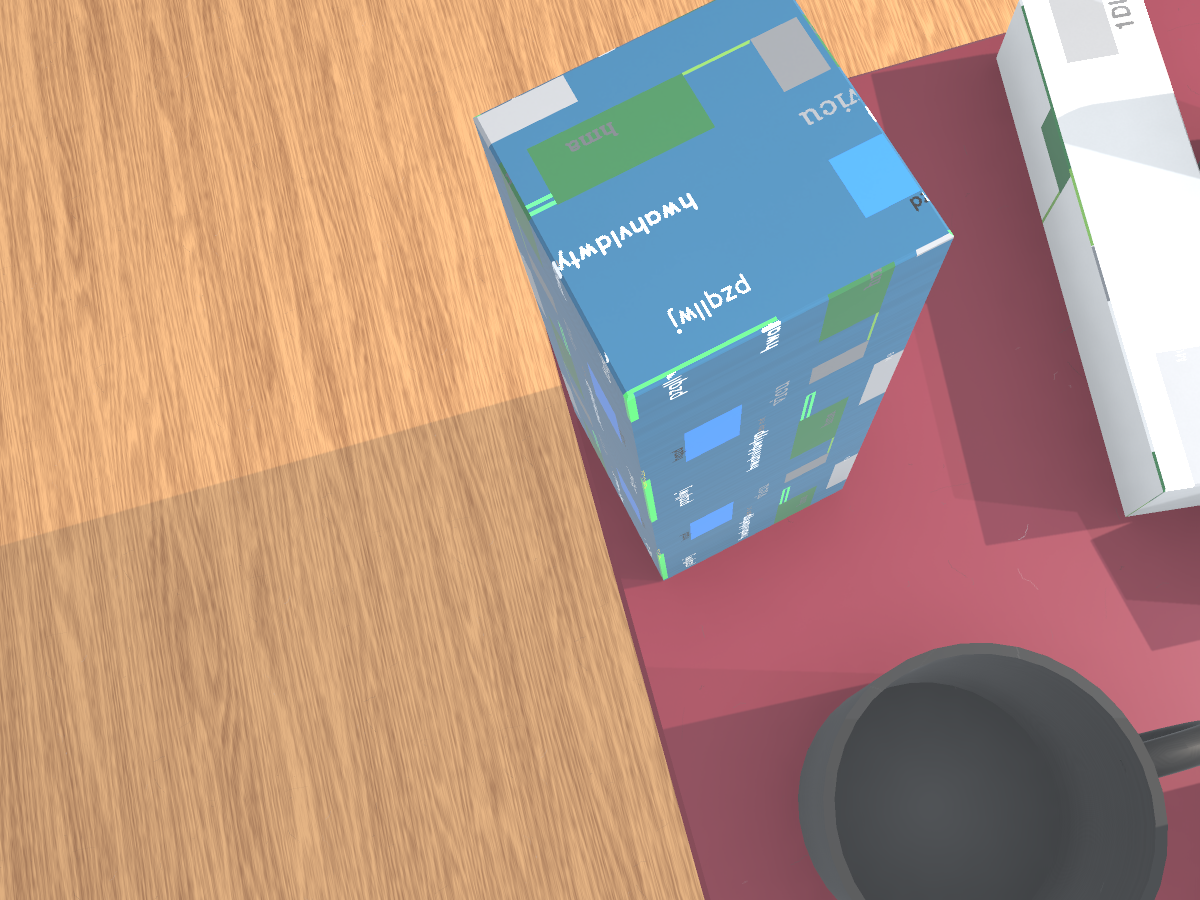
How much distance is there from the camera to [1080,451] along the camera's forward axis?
0.420 m

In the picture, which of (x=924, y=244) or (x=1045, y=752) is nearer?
(x=924, y=244)

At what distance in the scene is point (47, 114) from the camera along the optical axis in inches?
55.85

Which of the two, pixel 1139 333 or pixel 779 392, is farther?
pixel 1139 333

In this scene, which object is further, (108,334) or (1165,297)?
(108,334)

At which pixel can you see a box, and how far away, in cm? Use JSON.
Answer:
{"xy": [716, 265], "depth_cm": 23.3}

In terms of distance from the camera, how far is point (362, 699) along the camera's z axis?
3.886 feet

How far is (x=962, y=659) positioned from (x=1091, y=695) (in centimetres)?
3.5

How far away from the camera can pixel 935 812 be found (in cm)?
38.7

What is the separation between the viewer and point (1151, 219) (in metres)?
0.403

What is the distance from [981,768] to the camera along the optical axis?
1.277ft

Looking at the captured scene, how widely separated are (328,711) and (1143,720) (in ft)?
3.055

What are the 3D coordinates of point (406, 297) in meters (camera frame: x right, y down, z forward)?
(-0.217, -0.171, 1.307)

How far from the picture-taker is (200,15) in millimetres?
1440

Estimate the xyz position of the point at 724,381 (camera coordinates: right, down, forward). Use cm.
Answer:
(2.6, -1.4, 24.5)

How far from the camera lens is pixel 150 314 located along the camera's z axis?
1.329 metres

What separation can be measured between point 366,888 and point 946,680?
891 mm

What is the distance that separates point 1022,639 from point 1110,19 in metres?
0.228
